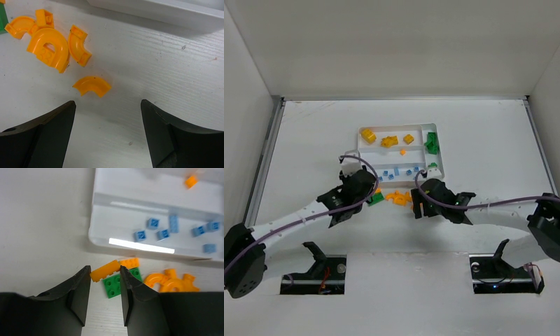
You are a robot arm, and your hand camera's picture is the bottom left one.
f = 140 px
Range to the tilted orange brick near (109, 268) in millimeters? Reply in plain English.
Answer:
150 millimetres.
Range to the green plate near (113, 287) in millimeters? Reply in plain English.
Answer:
217 millimetres.
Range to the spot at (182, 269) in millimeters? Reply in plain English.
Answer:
250 millimetres.
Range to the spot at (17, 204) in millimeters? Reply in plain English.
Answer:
213 millimetres.
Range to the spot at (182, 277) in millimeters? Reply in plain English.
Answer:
248 millimetres.
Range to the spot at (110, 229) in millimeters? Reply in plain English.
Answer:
232 millimetres.
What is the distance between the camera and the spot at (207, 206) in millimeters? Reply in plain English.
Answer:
265 millimetres, roughly.
